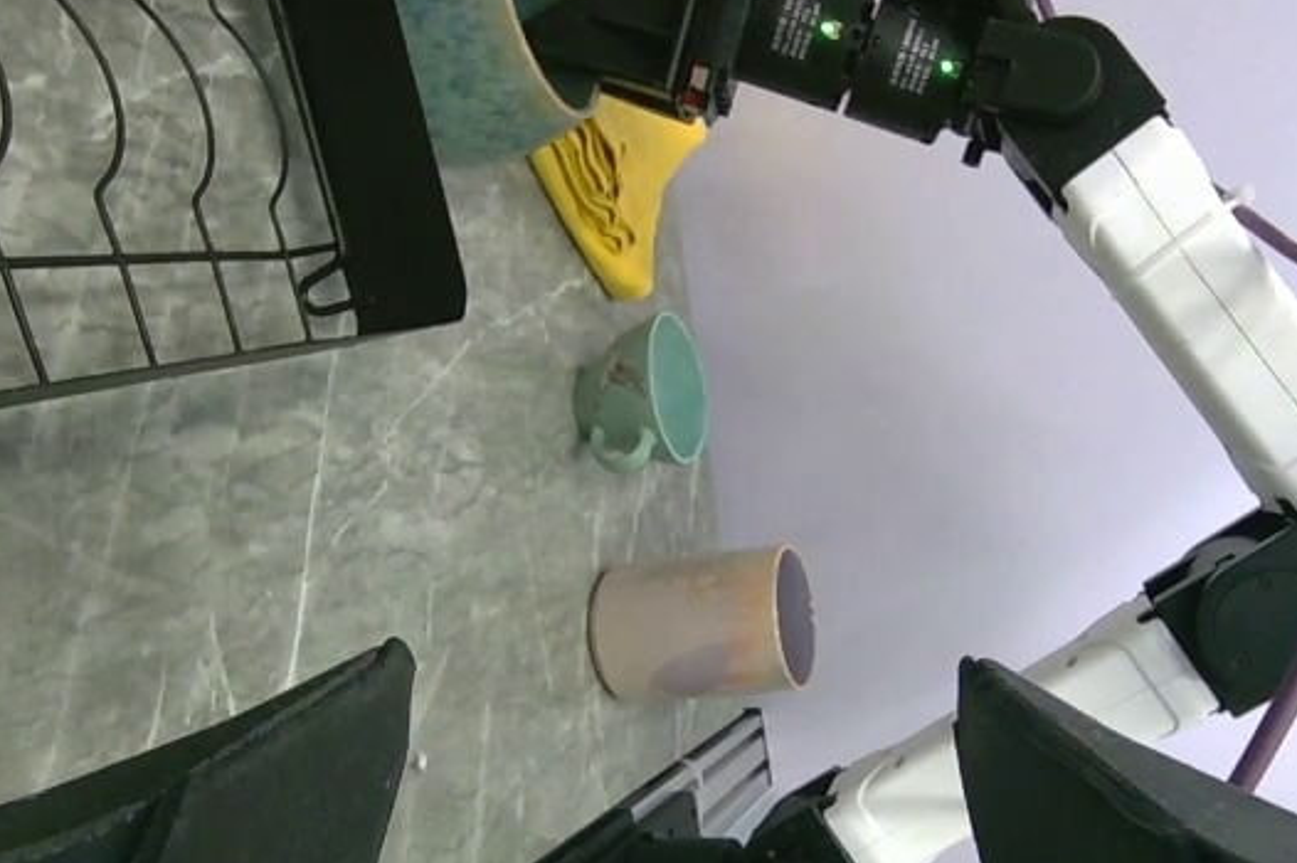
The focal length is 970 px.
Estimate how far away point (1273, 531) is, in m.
0.417
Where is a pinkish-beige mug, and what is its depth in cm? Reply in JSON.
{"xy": [718, 625], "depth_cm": 53.8}
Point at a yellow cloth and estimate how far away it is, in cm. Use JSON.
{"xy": [610, 168], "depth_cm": 59.6}
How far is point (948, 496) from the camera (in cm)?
77.5
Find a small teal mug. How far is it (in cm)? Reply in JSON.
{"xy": [642, 393], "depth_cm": 54.6}
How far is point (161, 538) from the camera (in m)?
0.304
